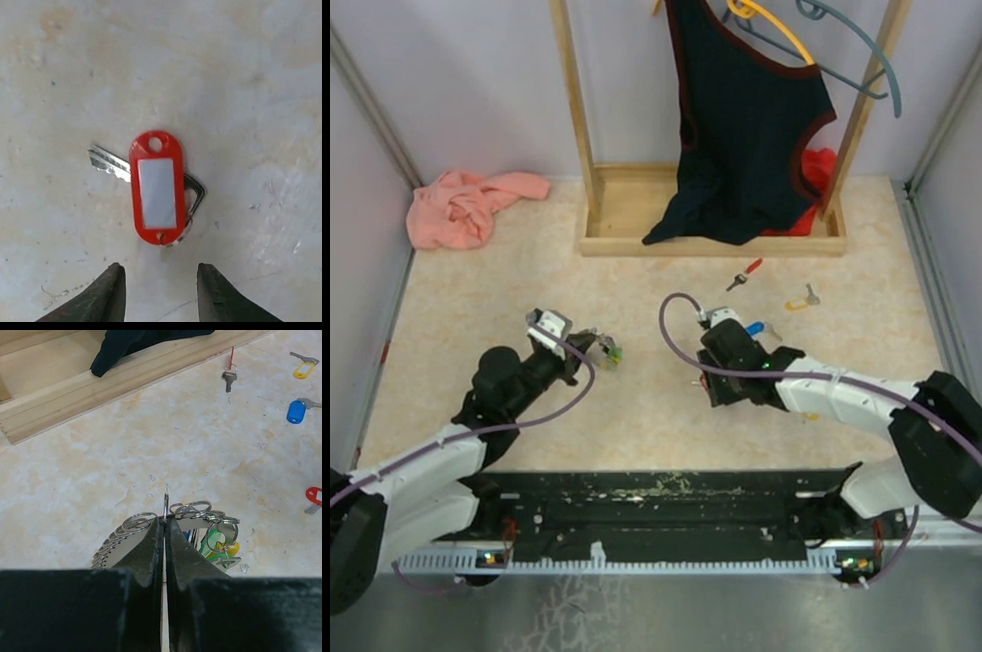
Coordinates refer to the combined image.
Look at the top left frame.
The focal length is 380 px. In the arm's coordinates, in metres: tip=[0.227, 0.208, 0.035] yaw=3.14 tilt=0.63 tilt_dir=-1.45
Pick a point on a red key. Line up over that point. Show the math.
Red key: pixel (157, 187)
Spot straight below the gripper: (168, 250)
Error right in the image ~ -0.005 m
Error up in the image ~ 0.029 m
Image right, in the arm's axes = (cos(yaw), sin(yaw)) = (cos(3.14), sin(3.14)) = (-1.000, 0.002)
Image up, in the arm's axes = (-sin(yaw), cos(yaw)) = (-0.002, -1.000)
Move = error right * image right + error up * image up = -0.005 * (-1.000, 0.002) + 0.029 * (-0.002, -1.000) = (0.005, -0.029) m
New position = tip + move = (0.227, 0.208) + (0.005, -0.029) = (0.232, 0.179) m
Length of the move = sqrt(0.005**2 + (-0.029)**2) = 0.029 m
Lined up to begin with (within 0.02 m)? 0.029 >= 0.02, so no
